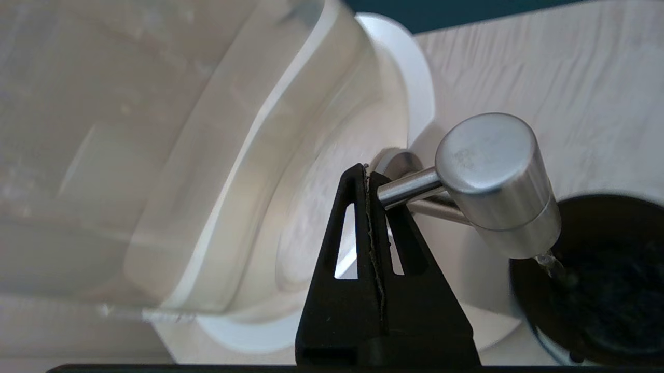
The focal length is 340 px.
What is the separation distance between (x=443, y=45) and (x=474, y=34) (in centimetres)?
4.4

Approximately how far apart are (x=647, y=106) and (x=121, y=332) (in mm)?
1327

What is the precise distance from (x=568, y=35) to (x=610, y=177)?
175 millimetres

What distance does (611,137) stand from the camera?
297mm

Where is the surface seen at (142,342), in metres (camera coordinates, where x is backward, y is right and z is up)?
(-1.110, -0.622, -0.500)

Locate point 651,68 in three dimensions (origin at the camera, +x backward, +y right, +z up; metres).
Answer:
(-0.297, 0.288, 0.111)

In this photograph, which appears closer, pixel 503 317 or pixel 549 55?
pixel 503 317

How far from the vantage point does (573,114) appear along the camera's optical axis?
0.326m

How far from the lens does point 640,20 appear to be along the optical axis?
319 mm

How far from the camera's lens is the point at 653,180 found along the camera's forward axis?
267 millimetres

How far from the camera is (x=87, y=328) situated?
1005 mm

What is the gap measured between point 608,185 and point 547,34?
197 millimetres

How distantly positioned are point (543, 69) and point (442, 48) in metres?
0.153

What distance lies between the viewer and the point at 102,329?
3.381 ft

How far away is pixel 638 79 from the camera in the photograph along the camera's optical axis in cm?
30.1

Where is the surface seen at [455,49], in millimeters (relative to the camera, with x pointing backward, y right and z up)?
(-461, 174, 197)

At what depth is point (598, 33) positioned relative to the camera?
1.114ft

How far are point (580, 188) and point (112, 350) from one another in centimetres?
127.6

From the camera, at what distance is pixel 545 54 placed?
369mm
